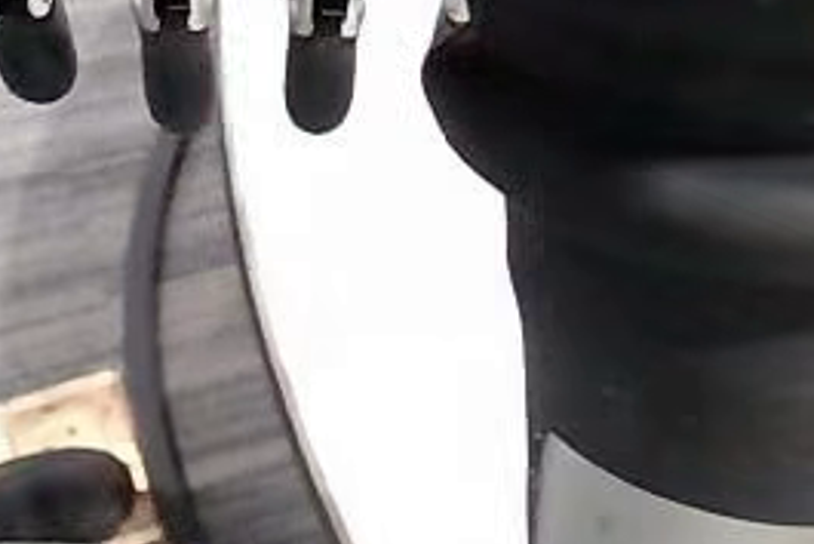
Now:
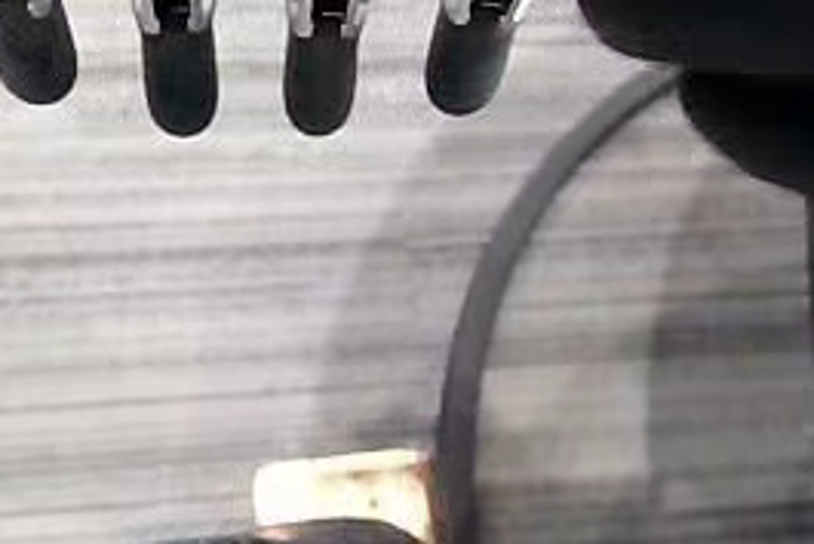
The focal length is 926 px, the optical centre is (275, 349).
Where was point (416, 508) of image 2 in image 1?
[112, 428]
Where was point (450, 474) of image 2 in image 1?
[143, 389]
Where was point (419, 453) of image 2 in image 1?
[108, 374]
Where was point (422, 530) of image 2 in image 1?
[123, 447]
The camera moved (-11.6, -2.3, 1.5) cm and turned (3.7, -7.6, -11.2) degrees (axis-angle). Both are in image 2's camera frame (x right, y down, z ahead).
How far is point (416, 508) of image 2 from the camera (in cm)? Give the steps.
In image 1: (112, 428)
Lens distortion: small
Corrected for the turn = (112, 428) rotated by (-3.7, 7.6, 11.2) degrees = (217, 466)
Disparity in x = 217 − 416 = -199 px
Pixels from centre = 217 − 275 = -58 px
Depth = (focal length × move right − pixels from centre × move ahead) / disparity = (926 × (-11.6) − (-58) × 1.5) / (-199) = (-10741.6 − (-87)) / (-199) = -10654.6 / (-199) = 53.5 cm
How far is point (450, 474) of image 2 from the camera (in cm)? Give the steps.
In image 1: (143, 389)
Lens distortion: small
Corrected for the turn = (143, 389) rotated by (-3.7, 7.6, 11.2) degrees = (255, 434)
Disparity in x = 255 − 450 = -195 px
Pixels from centre = 255 − 275 = -20 px
Depth = (focal length × move right − pixels from centre × move ahead) / disparity = (926 × (-11.6) − (-20) × 1.5) / (-195) = (-10741.6 − (-30)) / (-195) = -10711.6 / (-195) = 54.9 cm
